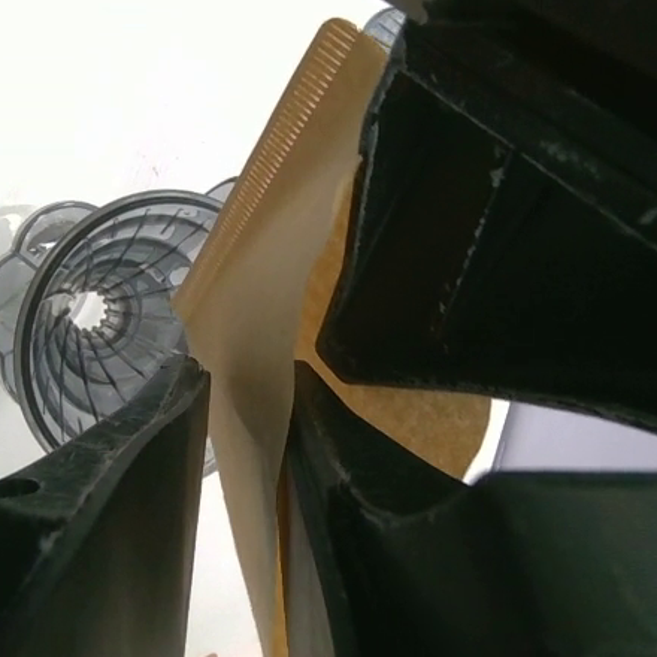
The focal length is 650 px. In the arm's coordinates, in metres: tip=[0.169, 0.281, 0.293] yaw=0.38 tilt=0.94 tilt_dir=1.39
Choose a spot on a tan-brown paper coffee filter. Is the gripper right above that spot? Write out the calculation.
Tan-brown paper coffee filter: at (251, 299)
Spot straight below the gripper: (238, 374)
Error right in the image ≈ 0.005 m
Error up in the image ≈ 0.017 m
Image right, in the arm's axes = (cos(yaw), sin(yaw)) = (cos(0.38), sin(0.38)) = (0.929, 0.371)
Image up, in the arm's axes = (-sin(yaw), cos(yaw)) = (-0.371, 0.929)
Move = error right × image right + error up × image up = 0.005 × (0.929, 0.371) + 0.017 × (-0.371, 0.929) = (-0.002, 0.018) m
New position = tip + move = (0.169, 0.281) + (-0.002, 0.018) = (0.167, 0.299) m
Length of the move = √((-0.002)² + 0.018²) = 0.018 m
Lined up (within 0.02 m)? 0.018 < 0.02, so yes
